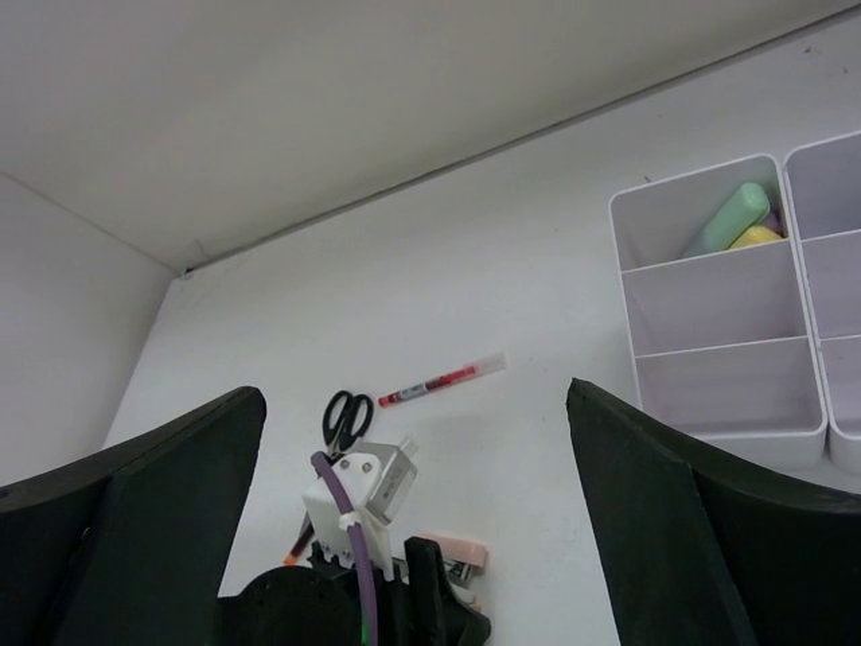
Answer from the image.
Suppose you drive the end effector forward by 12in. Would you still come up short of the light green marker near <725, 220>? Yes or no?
No
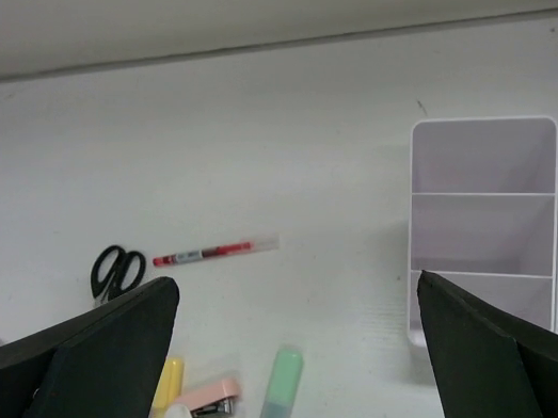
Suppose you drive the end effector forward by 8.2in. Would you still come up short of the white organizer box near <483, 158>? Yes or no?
No
